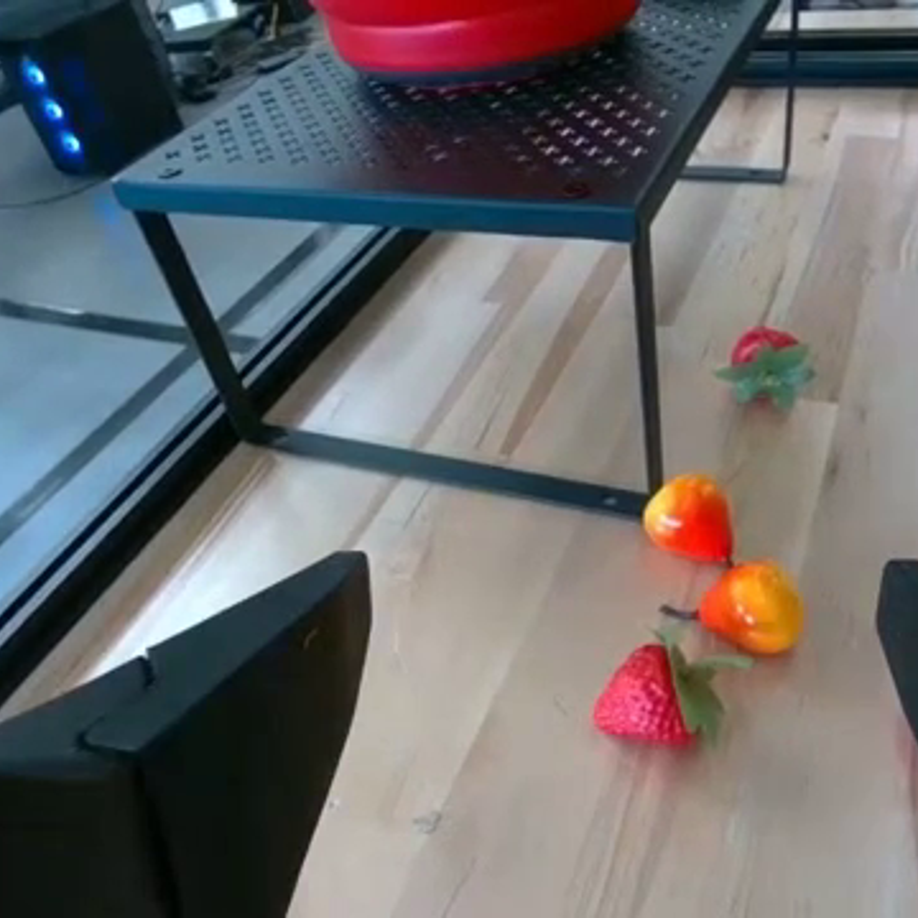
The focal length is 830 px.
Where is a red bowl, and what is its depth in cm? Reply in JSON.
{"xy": [409, 39], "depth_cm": 32.3}
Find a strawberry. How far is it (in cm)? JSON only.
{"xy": [659, 705], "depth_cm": 25.3}
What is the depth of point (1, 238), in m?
2.687
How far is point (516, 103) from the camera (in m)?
0.327
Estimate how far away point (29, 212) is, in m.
2.818
